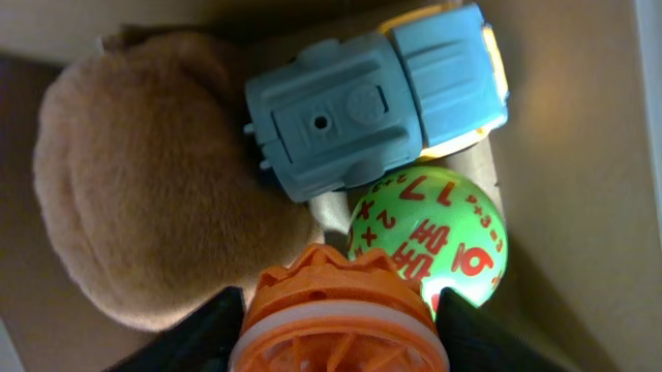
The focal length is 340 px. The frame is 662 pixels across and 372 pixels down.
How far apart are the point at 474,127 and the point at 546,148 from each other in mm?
41

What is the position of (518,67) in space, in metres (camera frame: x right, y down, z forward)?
(0.069, -0.044, 0.124)

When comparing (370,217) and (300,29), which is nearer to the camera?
(370,217)

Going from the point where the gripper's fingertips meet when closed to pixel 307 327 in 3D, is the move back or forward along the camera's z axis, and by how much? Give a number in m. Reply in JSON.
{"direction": "back", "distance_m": 0.026}

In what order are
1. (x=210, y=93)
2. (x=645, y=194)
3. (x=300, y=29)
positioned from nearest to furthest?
(x=645, y=194) < (x=210, y=93) < (x=300, y=29)

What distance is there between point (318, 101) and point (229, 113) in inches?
1.27

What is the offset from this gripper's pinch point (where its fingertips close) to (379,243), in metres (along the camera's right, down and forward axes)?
(0.018, -0.012, 0.030)

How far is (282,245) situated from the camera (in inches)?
4.66

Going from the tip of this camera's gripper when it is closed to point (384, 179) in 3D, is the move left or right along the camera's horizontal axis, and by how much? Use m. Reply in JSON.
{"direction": "right", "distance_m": 0.022}

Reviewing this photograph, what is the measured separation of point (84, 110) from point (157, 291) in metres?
0.059

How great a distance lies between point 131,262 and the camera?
10.2 centimetres

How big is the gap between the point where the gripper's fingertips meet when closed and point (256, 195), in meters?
0.044

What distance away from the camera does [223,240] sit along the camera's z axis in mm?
107

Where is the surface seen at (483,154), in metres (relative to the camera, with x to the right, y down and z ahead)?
(0.077, -0.016, 0.170)

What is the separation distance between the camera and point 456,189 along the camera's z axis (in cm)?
12.6

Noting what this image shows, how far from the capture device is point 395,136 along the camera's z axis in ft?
0.342

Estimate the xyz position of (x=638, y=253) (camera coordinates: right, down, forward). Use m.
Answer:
(0.088, 0.019, 0.096)

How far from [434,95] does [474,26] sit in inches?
0.88

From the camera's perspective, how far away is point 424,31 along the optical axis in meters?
0.098

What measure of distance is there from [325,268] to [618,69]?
0.295 ft

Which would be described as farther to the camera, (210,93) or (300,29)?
(300,29)

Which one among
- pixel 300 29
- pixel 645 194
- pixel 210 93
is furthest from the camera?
pixel 300 29

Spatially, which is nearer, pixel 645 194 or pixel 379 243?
pixel 645 194

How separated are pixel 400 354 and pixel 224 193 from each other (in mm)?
70

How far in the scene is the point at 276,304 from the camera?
7.7 centimetres

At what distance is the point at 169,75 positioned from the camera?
10.6 centimetres

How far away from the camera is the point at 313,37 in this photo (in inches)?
6.58
